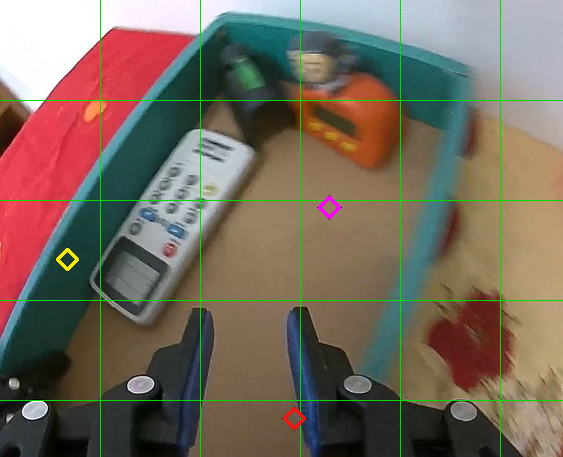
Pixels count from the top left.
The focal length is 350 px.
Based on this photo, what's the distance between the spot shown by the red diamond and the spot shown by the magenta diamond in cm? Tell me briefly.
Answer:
Roughly 13.0 cm in a straight line.
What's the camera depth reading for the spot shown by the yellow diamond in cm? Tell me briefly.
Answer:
I'd estimate 18.7 cm.
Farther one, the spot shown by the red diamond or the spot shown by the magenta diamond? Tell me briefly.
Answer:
The spot shown by the magenta diamond, I'd say.
